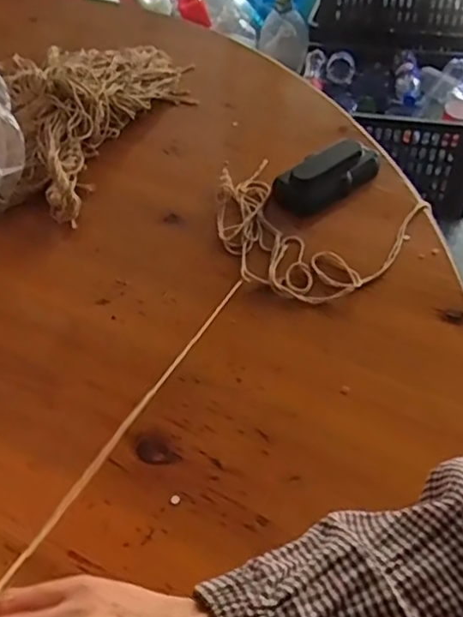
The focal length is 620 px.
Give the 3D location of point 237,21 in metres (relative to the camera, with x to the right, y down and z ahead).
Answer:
(0.018, -0.823, 1.760)

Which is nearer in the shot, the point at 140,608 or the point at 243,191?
the point at 140,608

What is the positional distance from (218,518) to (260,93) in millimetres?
471

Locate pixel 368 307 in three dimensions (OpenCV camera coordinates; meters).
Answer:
(0.107, -0.001, 0.484)

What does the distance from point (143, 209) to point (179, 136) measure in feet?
0.390

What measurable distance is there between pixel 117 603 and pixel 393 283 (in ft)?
1.081

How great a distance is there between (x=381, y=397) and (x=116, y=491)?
19.2 centimetres

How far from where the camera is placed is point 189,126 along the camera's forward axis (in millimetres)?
656

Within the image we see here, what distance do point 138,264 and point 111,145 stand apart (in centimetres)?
17.7

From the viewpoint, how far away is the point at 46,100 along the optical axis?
602 mm

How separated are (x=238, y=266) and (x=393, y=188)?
17.5 cm

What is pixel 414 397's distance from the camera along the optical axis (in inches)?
17.23

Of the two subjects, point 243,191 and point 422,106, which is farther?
point 422,106

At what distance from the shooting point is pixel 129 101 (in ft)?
2.134

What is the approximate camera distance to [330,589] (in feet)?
0.925

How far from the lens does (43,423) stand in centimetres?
43.6

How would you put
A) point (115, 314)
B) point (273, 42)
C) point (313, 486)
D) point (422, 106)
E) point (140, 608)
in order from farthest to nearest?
point (273, 42), point (422, 106), point (115, 314), point (313, 486), point (140, 608)

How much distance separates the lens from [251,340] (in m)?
0.464

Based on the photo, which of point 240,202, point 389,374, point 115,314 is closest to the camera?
point 389,374

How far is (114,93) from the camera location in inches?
25.03

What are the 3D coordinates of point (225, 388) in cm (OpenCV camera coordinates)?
(-0.5, 5.7, 44.6)

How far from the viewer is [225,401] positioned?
44.0 centimetres

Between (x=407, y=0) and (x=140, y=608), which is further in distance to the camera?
(x=407, y=0)
